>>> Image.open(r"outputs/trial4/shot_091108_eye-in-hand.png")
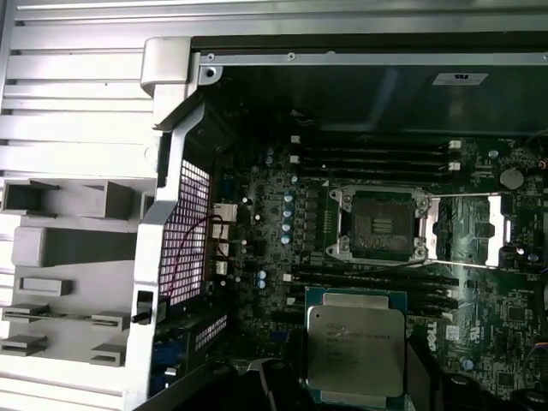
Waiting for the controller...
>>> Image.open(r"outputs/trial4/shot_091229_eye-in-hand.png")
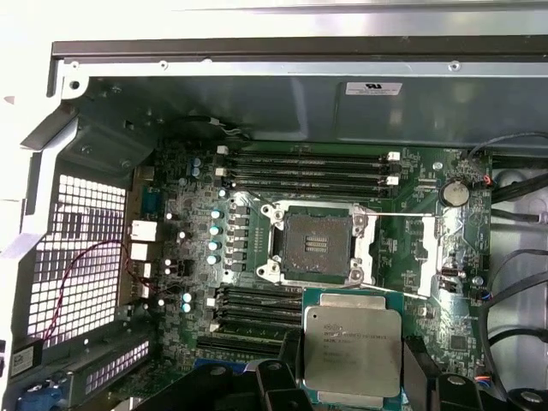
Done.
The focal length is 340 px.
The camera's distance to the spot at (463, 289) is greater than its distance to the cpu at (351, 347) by 4.7 inches.
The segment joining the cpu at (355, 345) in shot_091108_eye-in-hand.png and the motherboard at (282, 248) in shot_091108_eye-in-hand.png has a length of 7.6 inches.
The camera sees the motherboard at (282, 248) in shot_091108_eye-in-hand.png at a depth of 12.8 inches.
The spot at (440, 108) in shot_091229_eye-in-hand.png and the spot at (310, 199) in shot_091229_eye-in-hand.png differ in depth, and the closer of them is the spot at (440, 108) in shot_091229_eye-in-hand.png.
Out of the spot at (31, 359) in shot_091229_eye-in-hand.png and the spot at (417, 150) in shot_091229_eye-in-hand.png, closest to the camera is the spot at (31, 359) in shot_091229_eye-in-hand.png.
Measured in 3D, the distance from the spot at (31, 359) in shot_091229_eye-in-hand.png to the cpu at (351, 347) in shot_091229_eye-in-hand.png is 6.7 inches.
